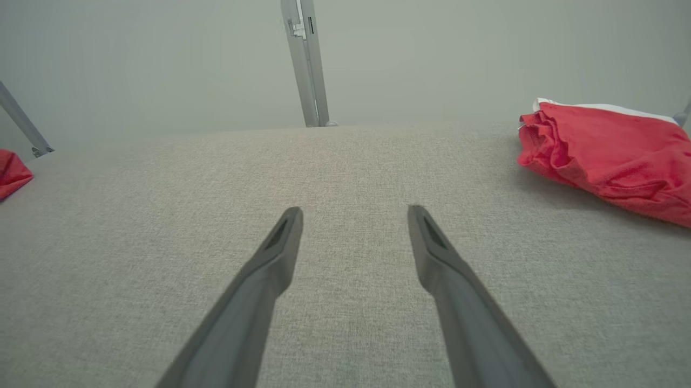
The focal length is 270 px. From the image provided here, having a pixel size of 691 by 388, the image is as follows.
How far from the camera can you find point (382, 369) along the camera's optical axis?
0.152 m

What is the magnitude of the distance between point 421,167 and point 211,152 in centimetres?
29.6

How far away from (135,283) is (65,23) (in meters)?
0.899

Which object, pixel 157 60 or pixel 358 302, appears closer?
pixel 358 302

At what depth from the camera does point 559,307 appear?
16.8 cm

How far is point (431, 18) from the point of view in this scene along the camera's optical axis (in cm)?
59.6

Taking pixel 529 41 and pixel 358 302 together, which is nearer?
pixel 358 302

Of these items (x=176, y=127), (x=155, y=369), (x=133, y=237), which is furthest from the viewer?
(x=176, y=127)

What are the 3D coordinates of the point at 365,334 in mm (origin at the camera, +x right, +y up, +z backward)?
(13, -89, -166)

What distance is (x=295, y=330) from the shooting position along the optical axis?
0.566ft

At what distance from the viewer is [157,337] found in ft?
0.581

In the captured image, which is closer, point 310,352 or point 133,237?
point 310,352

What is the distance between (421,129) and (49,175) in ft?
1.882

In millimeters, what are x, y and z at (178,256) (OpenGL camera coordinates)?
(-143, -55, -227)

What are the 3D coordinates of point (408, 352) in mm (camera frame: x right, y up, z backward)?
(38, -95, -157)

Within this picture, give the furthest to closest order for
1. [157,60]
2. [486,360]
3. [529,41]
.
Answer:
1. [157,60]
2. [529,41]
3. [486,360]

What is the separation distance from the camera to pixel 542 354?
149mm

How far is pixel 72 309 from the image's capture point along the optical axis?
7.83 inches

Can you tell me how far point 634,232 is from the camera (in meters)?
0.208

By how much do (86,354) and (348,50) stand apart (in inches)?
27.40

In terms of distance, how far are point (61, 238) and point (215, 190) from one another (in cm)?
16.1

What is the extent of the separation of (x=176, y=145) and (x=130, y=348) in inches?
13.43

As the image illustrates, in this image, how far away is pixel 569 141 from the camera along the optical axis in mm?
226
